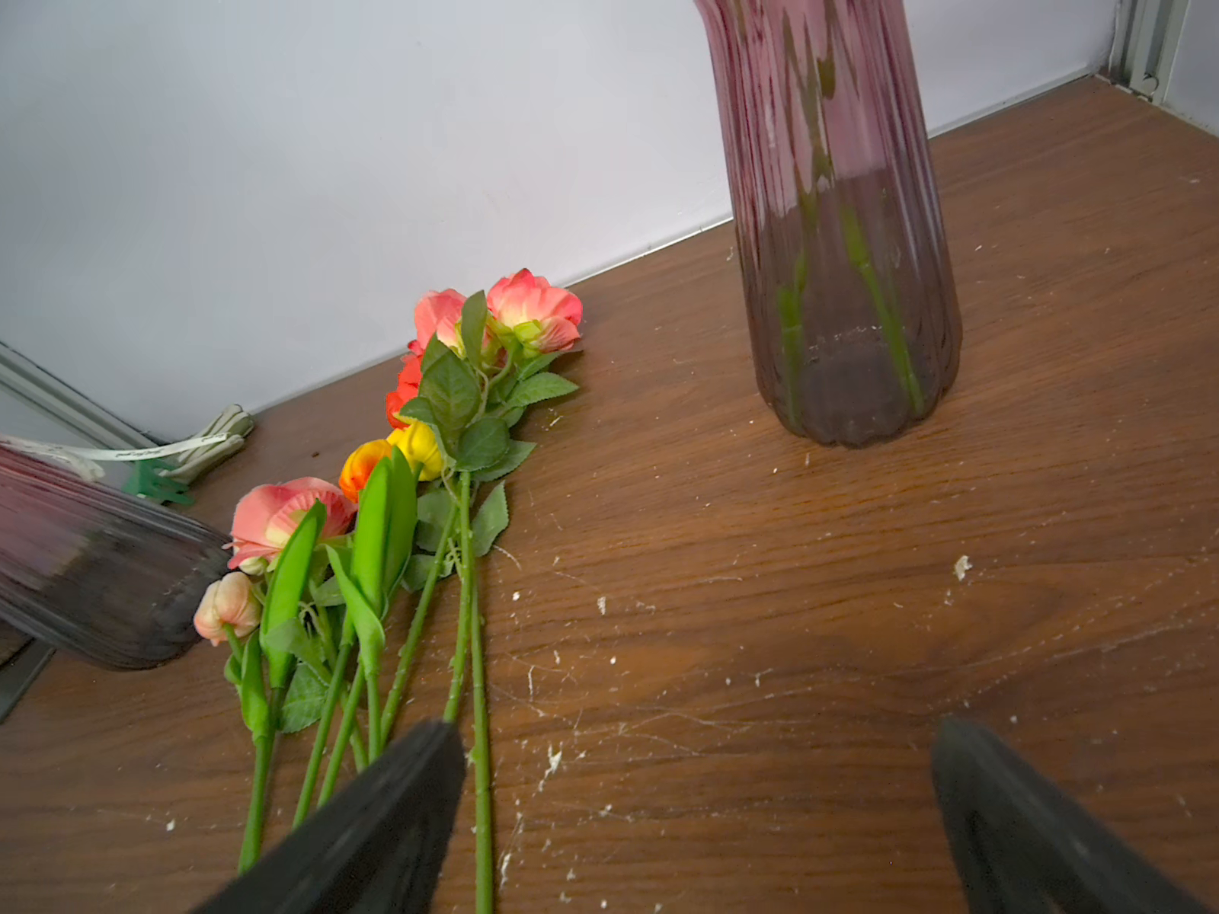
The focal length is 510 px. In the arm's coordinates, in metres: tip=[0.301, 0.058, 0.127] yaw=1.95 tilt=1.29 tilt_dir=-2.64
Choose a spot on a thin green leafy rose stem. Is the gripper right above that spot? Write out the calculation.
Thin green leafy rose stem: at (430, 585)
Going straight down, the gripper lands at: (806, 870)
Offset right in the picture ~ -0.200 m
Offset up in the picture ~ 0.140 m
Picture right, in the arm's axes = (cos(yaw), sin(yaw)) = (cos(1.95), sin(1.95)) = (-0.370, 0.929)
Picture up, in the arm's axes = (-sin(yaw), cos(yaw)) = (-0.929, -0.370)
Move = offset right * picture right + offset up * picture up = -0.200 * (-0.370, 0.929) + 0.140 * (-0.929, -0.370) = (-0.056, -0.238) m
Goal = tip + move = (0.301, 0.058) + (-0.056, -0.238) = (0.245, -0.180) m
Distance to move = sqrt((-0.056)**2 + (-0.238)**2) = 0.244 m
Lined up (within 0.02 m)? 0.244 >= 0.02, so no
